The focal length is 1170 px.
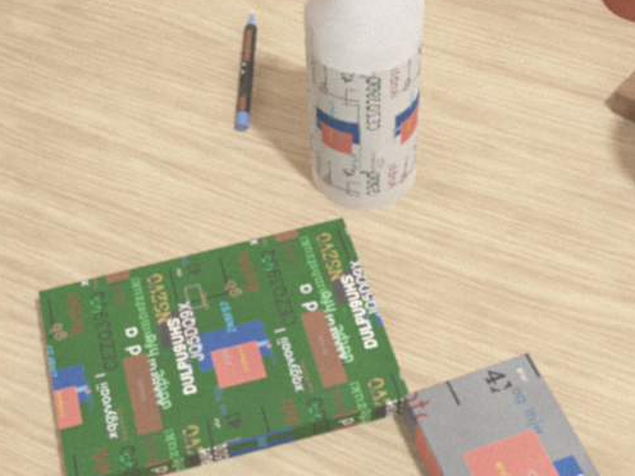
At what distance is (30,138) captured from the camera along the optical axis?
0.81m

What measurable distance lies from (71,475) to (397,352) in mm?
201

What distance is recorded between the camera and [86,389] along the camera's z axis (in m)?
0.67

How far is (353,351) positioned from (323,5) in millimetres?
198

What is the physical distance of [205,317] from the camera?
2.287 feet

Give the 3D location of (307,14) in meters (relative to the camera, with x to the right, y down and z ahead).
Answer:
(-0.005, -0.126, 0.658)

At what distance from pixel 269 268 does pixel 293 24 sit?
0.769 ft

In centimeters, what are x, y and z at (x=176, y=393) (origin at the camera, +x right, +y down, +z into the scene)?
(-8.1, 8.9, 66.7)

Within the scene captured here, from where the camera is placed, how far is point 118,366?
0.68m

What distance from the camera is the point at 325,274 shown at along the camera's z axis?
71.3 centimetres

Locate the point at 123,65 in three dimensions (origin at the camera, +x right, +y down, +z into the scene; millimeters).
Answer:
(-142, -126, 851)

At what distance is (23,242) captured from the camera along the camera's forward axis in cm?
75.6

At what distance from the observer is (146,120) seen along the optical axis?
81.7 cm

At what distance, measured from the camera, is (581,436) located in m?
0.66

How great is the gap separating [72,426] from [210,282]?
122 mm

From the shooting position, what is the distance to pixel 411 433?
659 millimetres
